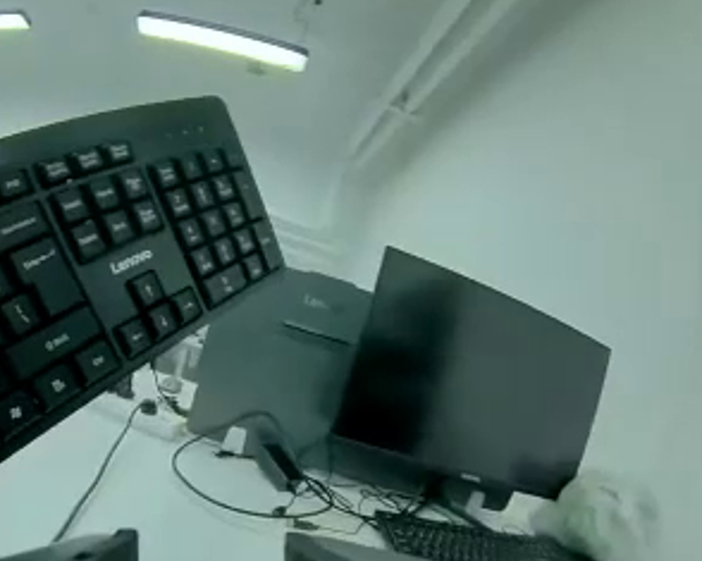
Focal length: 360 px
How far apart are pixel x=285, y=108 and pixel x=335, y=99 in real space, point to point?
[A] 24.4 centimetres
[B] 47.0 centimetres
B
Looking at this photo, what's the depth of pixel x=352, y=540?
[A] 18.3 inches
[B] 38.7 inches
A
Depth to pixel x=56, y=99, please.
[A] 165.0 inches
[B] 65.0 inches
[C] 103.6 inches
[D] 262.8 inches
C
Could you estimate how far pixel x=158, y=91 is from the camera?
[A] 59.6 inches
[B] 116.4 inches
B
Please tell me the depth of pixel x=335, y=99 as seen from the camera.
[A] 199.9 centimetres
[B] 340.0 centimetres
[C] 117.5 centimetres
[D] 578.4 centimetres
B
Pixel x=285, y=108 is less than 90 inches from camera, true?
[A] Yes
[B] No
B
